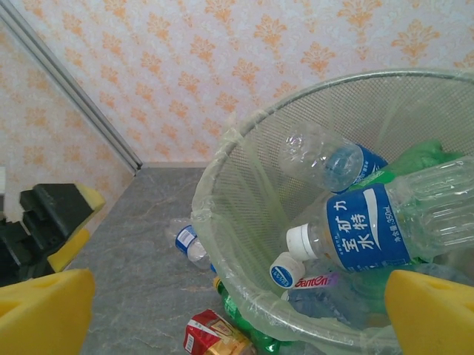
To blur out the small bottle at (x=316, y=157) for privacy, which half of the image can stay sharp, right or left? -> left
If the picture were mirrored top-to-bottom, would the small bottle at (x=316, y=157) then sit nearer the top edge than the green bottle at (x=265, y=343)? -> no
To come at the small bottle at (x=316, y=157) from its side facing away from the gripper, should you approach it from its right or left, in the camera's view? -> right
